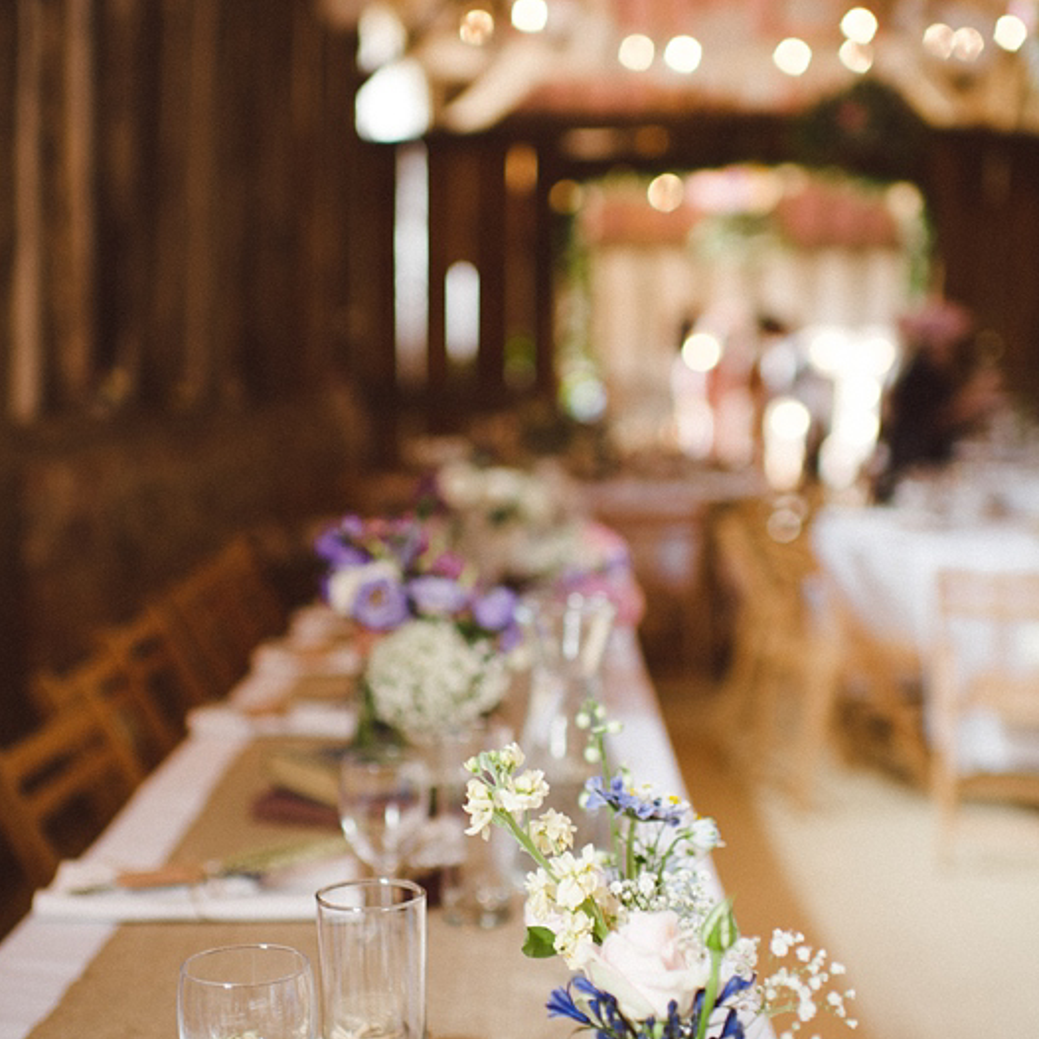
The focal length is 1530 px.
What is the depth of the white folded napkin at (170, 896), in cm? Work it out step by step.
Edges: (33, 905), (352, 878)
Real size ~ 35.6 cm
Apparent size = sqrt((352 - 33)**2 + (905 - 878)**2) = 320 px
Distance = focal length * real size / apparent size = 1530 * 35.6 / 320 = 170.2 cm
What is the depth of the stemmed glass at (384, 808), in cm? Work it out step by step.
Edges: (384, 752), (383, 878)
Real size ~ 13.6 cm
Apparent size = sqrt((384 - 383)**2 + (878 - 752)**2) = 126 px
Distance = focal length * real size / apparent size = 1530 * 13.6 / 126 = 165.1 cm
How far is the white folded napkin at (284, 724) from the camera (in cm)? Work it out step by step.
Edges: (188, 725), (355, 719)
Real size ~ 29.1 cm
Apparent size = sqrt((355 - 188)**2 + (725 - 719)**2) = 167 px
Distance = focal length * real size / apparent size = 1530 * 29.1 / 167 = 266.6 cm
